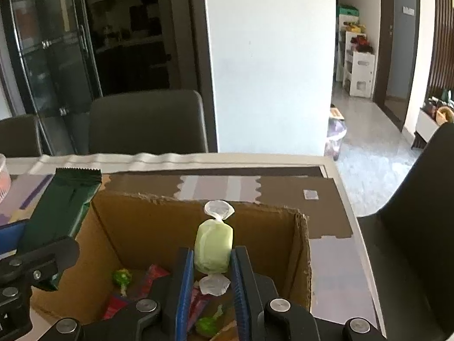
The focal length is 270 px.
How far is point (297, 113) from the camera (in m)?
1.268
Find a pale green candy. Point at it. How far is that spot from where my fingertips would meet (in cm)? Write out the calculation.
Where the fingertips would meet: pixel (214, 256), depth ≈ 12.9 cm
Pale green candy: pixel (211, 251), depth ≈ 12.0 cm
Forward = object depth − fingertip depth = 12.0 − 12.9 = -0.9 cm
Right of the fingertips ≈ -0.1 cm
Down from the fingertips ≈ -0.5 cm
Distance = √(forward² + right² + down²) = √((-0.9)² + (-0.1)² + (-0.5)²) = 1.0 cm
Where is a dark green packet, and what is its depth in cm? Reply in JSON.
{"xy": [60, 212], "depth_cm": 15.5}
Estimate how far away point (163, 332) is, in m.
0.069
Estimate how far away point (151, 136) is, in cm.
71.6
